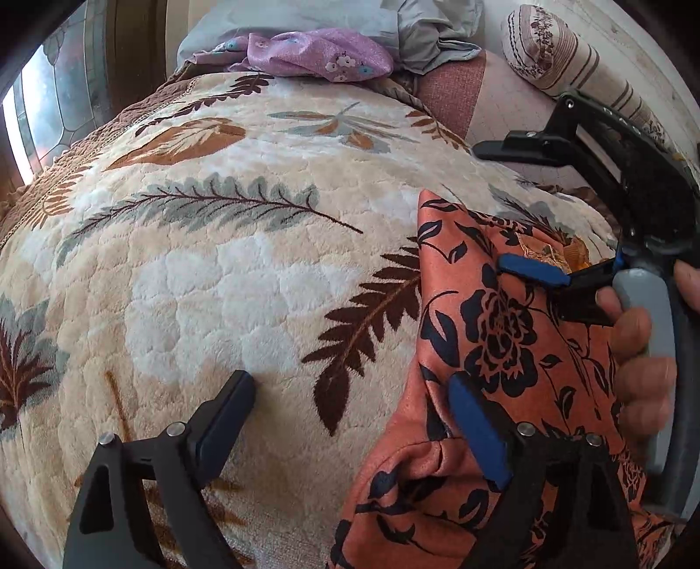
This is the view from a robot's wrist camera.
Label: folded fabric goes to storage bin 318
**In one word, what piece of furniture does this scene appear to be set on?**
Bed

**I need the actual distance from the spot at pixel (280,237) to the spot at pixel (461,265), not the on-screen one. Use mm.**
About 107 millimeters.

**What's the as-the-crow-flies distance from the spot at pixel (377,512) to the leaf-patterned blanket at pixel (245,280)? Use mm.**
About 127 millimeters.

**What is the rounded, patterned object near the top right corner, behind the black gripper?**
It looks like a pale bolster pillow with brown stripes and patterns.

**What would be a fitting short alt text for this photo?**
Grippers and orange floral fabric on a bed

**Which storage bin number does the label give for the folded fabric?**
Bin 318

**What's the as-the-crow-flies distance from the spot at pixel (393,467) to the spot at pixel (296,228)? Use mm.**
About 143 millimeters.

